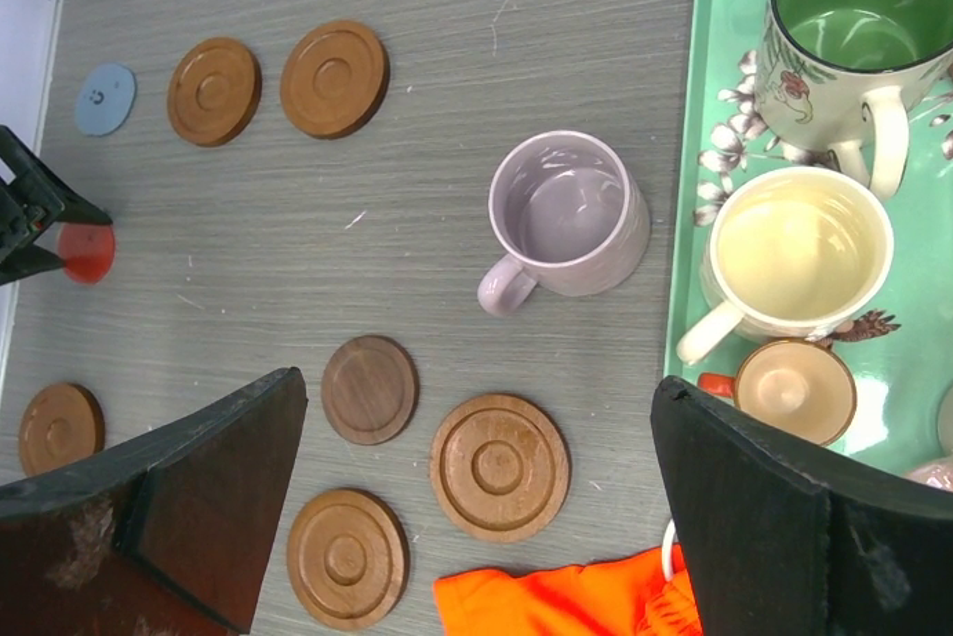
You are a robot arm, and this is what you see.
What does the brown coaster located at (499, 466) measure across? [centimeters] 10.7
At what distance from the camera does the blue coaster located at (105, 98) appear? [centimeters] 64.3
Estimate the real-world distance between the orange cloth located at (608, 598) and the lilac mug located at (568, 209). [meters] 0.280
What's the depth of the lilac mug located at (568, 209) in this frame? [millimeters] 455
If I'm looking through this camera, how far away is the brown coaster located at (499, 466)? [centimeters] 44.9
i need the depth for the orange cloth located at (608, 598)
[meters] 0.409
